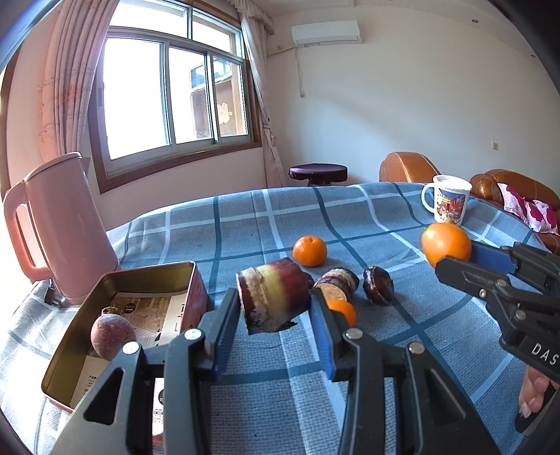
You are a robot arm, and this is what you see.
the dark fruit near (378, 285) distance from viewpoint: 20.2 cm
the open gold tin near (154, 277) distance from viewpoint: 24.3 cm
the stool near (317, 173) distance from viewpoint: 194.4 cm
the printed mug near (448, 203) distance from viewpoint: 33.5 cm
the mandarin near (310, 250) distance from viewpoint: 28.4 cm
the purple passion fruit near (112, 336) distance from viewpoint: 13.9 cm
